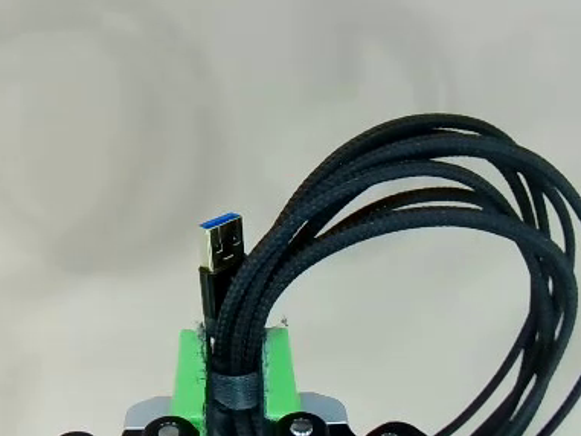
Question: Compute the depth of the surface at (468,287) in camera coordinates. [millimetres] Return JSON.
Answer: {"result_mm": 342}

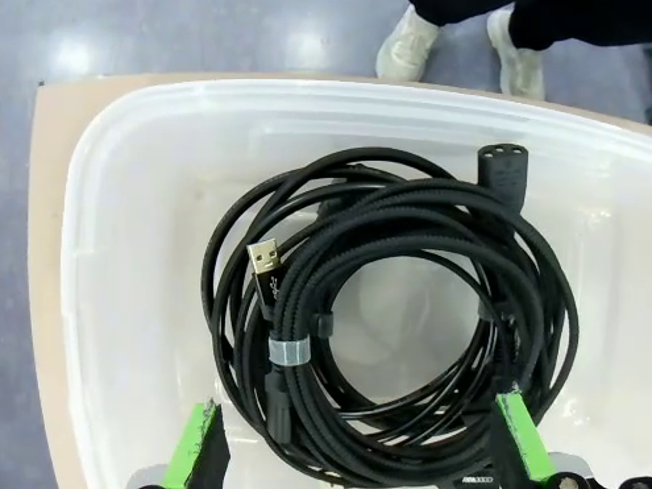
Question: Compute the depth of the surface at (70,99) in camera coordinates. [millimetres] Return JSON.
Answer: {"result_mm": 274}

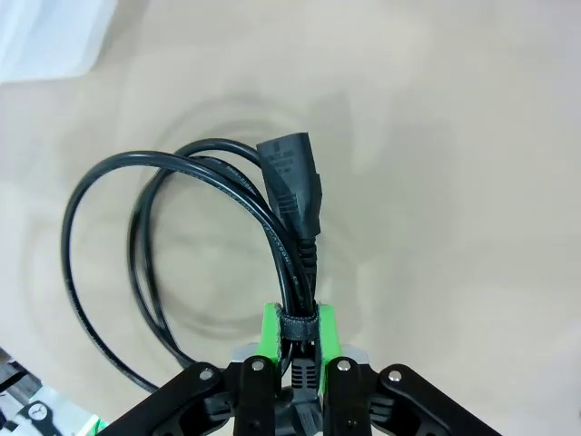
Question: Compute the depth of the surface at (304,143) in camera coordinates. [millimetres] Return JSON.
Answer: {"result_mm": 125}

